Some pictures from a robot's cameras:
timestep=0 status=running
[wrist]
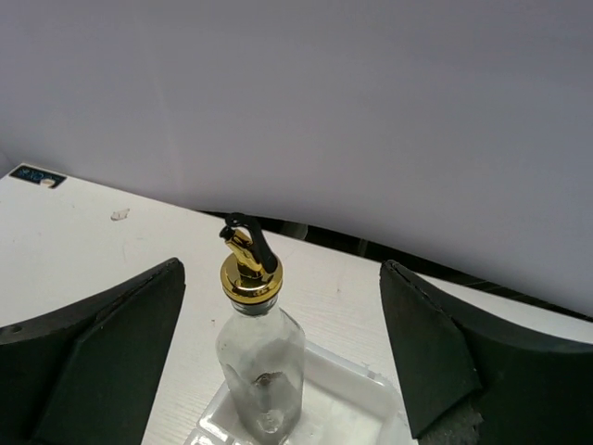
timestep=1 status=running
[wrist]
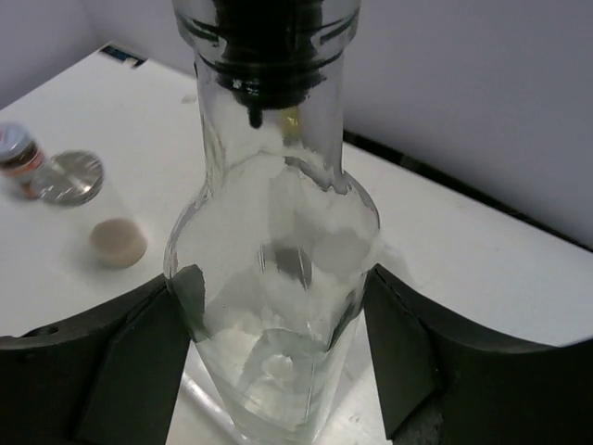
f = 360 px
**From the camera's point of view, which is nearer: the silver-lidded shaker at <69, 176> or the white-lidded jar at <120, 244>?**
silver-lidded shaker

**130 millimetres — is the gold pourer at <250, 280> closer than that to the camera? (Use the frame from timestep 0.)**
No

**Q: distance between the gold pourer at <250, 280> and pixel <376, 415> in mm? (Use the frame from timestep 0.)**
287

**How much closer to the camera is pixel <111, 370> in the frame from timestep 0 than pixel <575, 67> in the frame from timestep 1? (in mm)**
297

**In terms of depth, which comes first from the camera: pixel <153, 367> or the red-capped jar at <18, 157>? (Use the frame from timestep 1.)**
pixel <153, 367>

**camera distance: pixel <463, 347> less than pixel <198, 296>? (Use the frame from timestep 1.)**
Yes

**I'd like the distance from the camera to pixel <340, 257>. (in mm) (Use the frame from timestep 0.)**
545

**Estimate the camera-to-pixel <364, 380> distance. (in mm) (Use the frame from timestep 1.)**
412

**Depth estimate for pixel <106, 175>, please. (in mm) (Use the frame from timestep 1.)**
568

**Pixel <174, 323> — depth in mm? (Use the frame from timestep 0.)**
139

